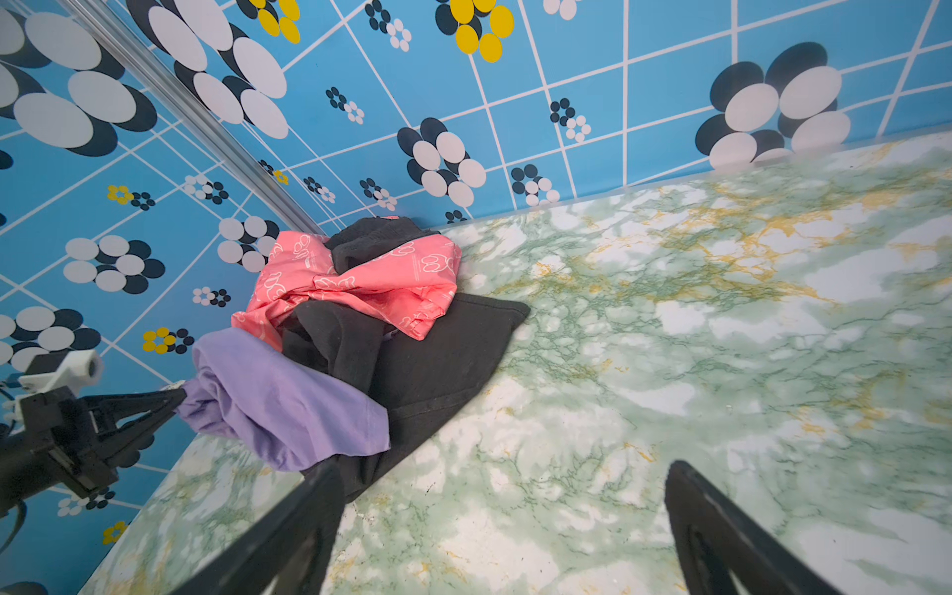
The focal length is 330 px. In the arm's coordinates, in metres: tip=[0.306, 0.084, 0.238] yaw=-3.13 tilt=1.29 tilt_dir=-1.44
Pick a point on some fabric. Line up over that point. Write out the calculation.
Fabric: at (288, 402)
Spot straight below the gripper: (621, 585)
Offset right in the image ≈ -0.305 m
Offset up in the image ≈ 0.152 m
Image right, in the arm's axes = (cos(yaw), sin(yaw)) = (cos(-3.13), sin(-3.13)) = (-1.000, -0.012)
Image up, in the arm's axes = (-sin(yaw), cos(yaw)) = (0.012, -1.000)
Move = offset right * image right + offset up * image up = -0.305 * (-1.000, -0.012) + 0.152 * (0.012, -1.000) = (0.307, -0.148) m
Goal = tip + move = (0.306, 0.084) + (0.307, -0.148) = (0.613, -0.064) m
Length of the move = sqrt(0.307^2 + (-0.148)^2) = 0.341 m
Lined up before the move (within 0.02 m)? 0.341 >= 0.02, so no
